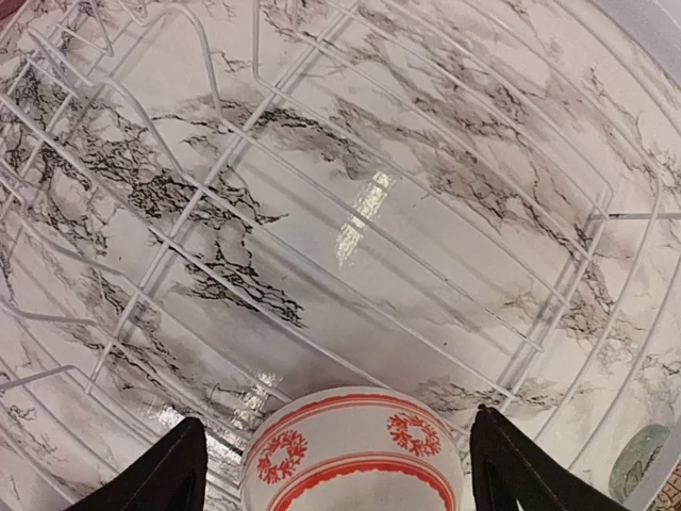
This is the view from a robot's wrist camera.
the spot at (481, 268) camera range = 19.1 cm
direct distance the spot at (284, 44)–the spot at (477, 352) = 20.9 cm
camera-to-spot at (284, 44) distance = 18.9 cm
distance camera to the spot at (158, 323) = 18.5 cm
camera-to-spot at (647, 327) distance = 19.5 cm
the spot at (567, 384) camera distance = 19.2 cm
